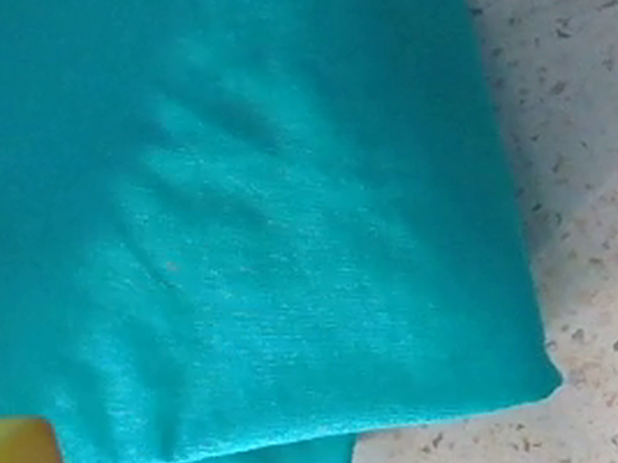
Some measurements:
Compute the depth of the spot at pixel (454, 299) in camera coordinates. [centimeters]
17.3
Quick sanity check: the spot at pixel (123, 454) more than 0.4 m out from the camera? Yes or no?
No.
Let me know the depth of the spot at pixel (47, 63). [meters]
0.209
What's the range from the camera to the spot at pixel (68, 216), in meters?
0.206
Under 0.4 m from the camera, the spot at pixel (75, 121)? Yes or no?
Yes.
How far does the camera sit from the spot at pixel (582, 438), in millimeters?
198
